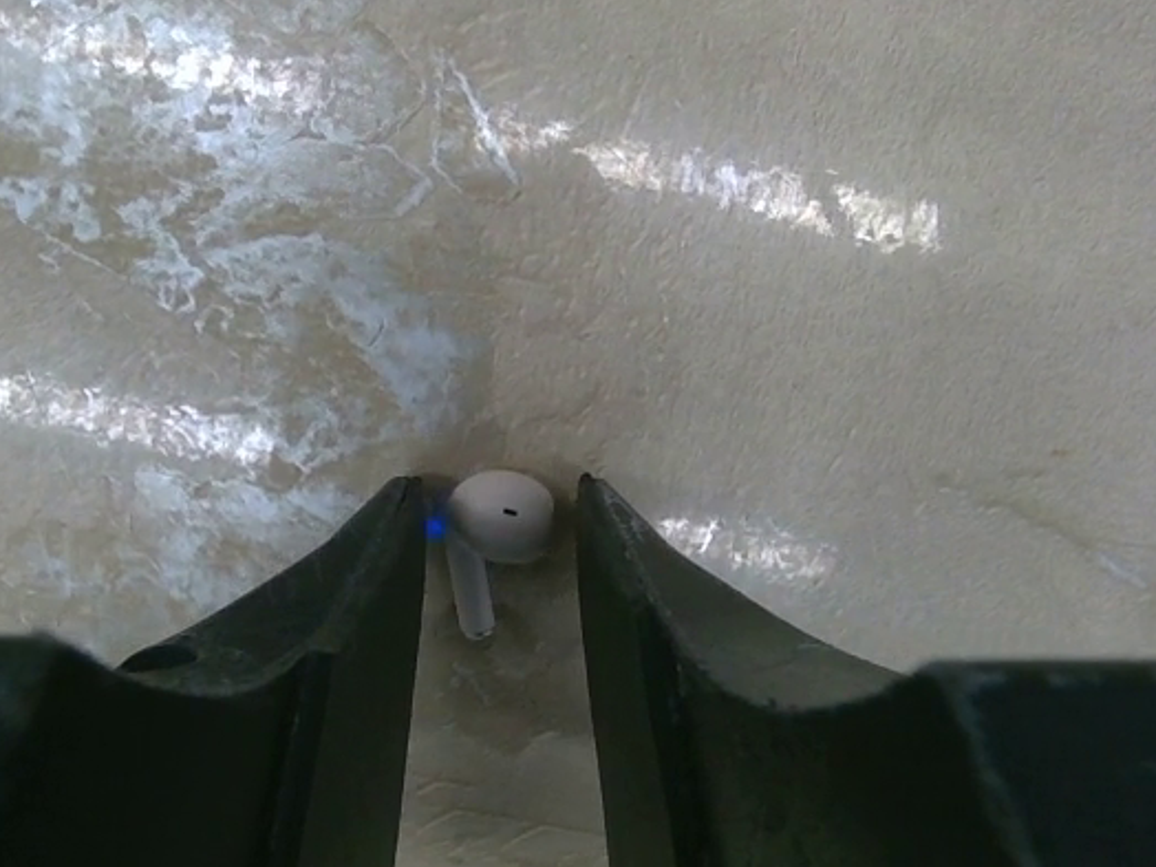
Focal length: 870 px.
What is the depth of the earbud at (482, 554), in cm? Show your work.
True span ≈ 1.7 cm
Endpoints: (448, 554), (543, 554)
Span in pixels = 543 - 448 = 95 px
Distance = focal length * true span / span in pixels = 870 * 1.7 / 95 = 15.6 cm
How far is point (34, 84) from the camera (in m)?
0.140
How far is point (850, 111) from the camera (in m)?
0.140
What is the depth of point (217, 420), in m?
0.150
